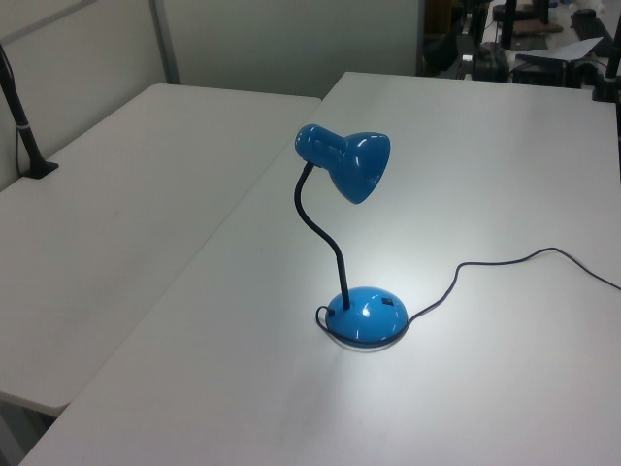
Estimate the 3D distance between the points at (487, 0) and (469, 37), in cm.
6.1
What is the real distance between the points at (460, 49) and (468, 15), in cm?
5.6
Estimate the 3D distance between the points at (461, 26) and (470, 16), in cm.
3.5
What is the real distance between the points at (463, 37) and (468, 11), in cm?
4.1
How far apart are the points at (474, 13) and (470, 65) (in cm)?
10.0
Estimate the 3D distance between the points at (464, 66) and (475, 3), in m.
0.12
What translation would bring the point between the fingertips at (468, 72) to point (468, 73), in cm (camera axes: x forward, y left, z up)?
-0.6, 0.1, -0.3
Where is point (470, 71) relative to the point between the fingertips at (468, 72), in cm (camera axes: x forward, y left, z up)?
-1.5, 0.1, -0.2
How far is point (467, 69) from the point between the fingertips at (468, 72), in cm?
1.7
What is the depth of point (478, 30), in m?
0.98
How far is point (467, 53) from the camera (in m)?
1.00
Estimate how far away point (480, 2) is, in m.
0.94
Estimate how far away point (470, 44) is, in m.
0.96
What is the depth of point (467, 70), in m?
1.03
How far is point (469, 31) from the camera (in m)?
0.95
